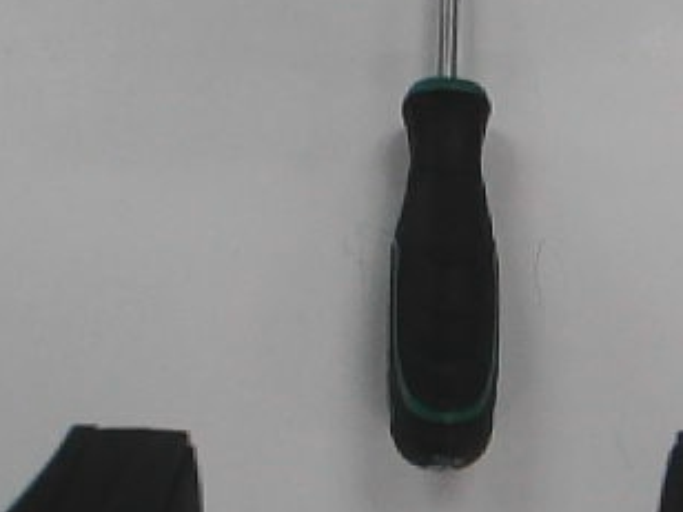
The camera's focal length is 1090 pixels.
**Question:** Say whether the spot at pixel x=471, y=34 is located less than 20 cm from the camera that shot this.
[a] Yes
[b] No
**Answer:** b

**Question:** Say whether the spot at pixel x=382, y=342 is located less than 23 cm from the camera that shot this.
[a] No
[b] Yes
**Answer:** a

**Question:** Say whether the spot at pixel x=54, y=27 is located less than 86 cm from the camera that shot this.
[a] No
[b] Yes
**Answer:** b

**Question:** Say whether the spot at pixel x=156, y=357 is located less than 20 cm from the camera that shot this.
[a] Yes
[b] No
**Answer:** b

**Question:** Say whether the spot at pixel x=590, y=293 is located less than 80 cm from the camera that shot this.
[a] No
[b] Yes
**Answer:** b

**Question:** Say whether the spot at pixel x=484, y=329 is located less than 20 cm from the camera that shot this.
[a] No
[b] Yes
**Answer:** a

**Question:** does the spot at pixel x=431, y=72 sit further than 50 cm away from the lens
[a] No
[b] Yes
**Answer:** a

